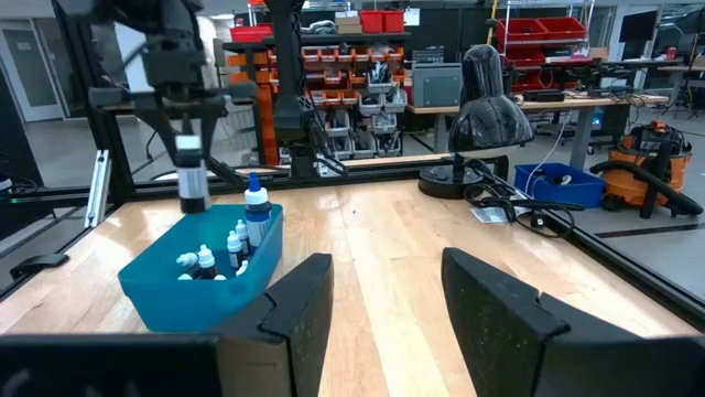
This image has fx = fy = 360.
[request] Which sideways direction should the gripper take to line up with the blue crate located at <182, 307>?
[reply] Left.
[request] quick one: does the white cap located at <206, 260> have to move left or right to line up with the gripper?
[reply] Right.
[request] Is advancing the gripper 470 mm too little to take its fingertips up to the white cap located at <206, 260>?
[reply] No.
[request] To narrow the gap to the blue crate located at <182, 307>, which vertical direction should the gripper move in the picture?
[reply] Down.
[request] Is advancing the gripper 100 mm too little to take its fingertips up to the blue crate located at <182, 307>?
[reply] Yes.
